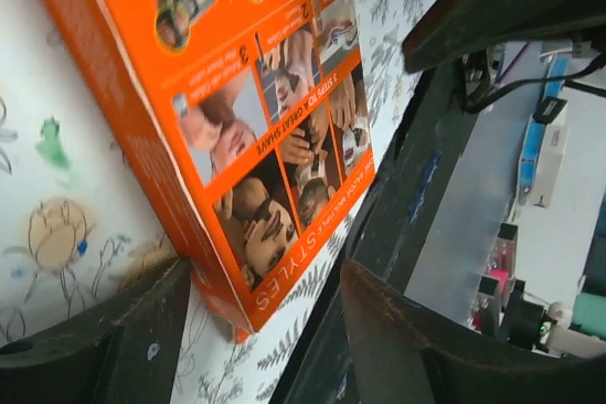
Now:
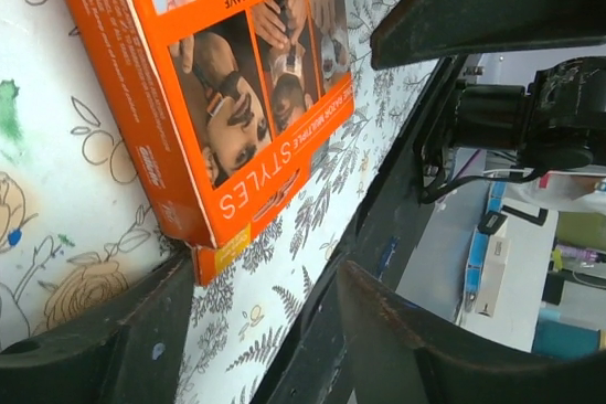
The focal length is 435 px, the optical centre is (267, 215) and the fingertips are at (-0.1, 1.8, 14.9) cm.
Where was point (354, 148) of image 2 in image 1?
[386, 77]
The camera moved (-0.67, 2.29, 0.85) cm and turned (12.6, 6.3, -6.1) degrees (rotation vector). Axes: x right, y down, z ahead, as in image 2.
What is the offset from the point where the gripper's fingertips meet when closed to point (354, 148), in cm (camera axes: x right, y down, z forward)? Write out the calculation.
In image 1: (386, 77)
Lens distortion: small
Corrected for the turn = (386, 77) rotated by (-12.6, -6.3, 6.1) degrees = (340, 189)
Parallax in y = 189 - 148 = 41 px
Pixels from centre = 189 - 215 = -26 px
Depth = (focal length · move down - pixels from centre · move ahead) / parallax = (435 · 2.29 - (-26) · 0.85) / 41 = (996.15 - (-22.1)) / 41 = 1018.25 / 41 = 24.8 cm
Right of the camera = (x - centre x) · depth / focal length = (354 - 267) · 24.8 / 435 = 5.0 cm
Down from the camera = (y - centre y) · depth / focal length = (148 - 215) · 24.8 / 435 = -3.8 cm
Offset = (right, down, depth) - fingertips = (5.0, -3.8, 24.8) - (-0.1, 1.8, 14.9) = (5.1, -5.6, 9.9) cm
Between the fingers? no
